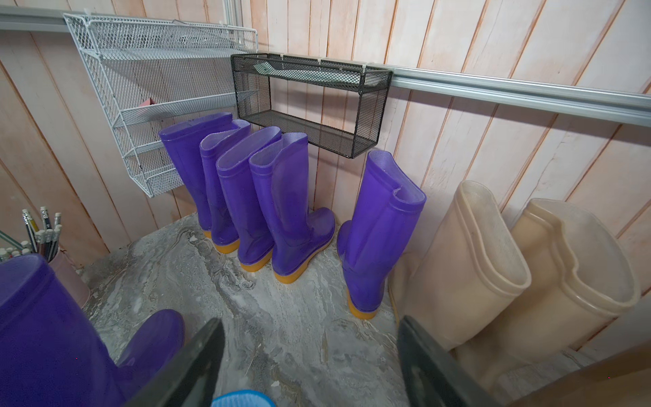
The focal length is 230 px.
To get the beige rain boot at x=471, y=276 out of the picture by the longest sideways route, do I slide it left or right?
left
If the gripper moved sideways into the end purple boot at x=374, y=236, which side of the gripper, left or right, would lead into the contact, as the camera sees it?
right
